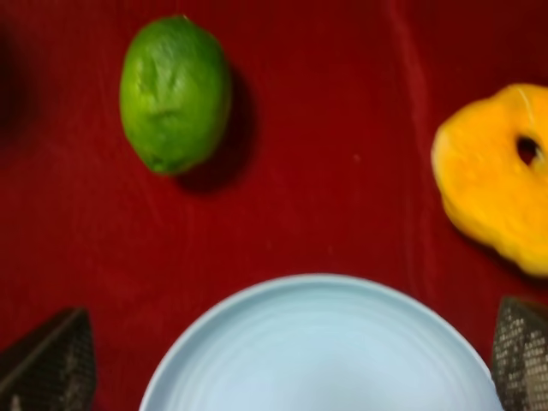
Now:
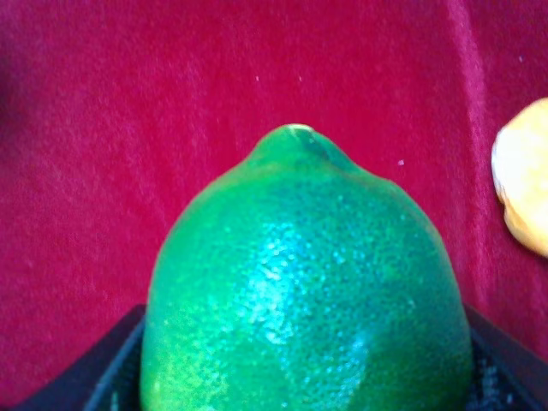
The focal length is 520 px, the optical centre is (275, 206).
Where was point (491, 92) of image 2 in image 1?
[434, 100]
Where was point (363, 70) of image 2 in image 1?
[320, 79]
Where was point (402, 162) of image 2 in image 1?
[358, 157]
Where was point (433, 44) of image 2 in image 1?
[381, 58]
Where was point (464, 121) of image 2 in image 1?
[409, 124]
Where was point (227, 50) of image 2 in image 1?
hidden
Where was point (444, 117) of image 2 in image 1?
[392, 121]
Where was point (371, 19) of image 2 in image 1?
[326, 36]
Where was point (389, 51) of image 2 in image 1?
[342, 64]
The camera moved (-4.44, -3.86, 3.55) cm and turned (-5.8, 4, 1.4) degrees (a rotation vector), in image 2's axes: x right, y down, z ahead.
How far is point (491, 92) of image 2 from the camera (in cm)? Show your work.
In image 1: (434, 100)
Lens distortion: small
With the camera's turn undone = (434, 100) rotated by (5.8, -4, -1.4) degrees = (395, 43)
Disparity in x = 395 - 491 = -96 px
Pixels from centre = 395 - 275 = 120 px
Depth = (focal length × move right - pixels from centre × move ahead) / disparity = (520 × (-4.44) - 120 × 3.55) / (-96) = (-2308.8 - 426) / (-96) = -2734.8 / (-96) = 28.5 cm
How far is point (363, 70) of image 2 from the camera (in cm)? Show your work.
In image 1: (320, 79)
Lens distortion: small
With the camera's turn undone = (320, 79) rotated by (5.8, -4, -1.4) degrees = (281, 21)
Disparity in x = 281 - 363 = -82 px
Pixels from centre = 281 - 275 = 6 px
Depth = (focal length × move right - pixels from centre × move ahead) / disparity = (520 × (-4.44) - 6 × 3.55) / (-82) = (-2308.8 - 21.3) / (-82) = -2330.1 / (-82) = 28.4 cm
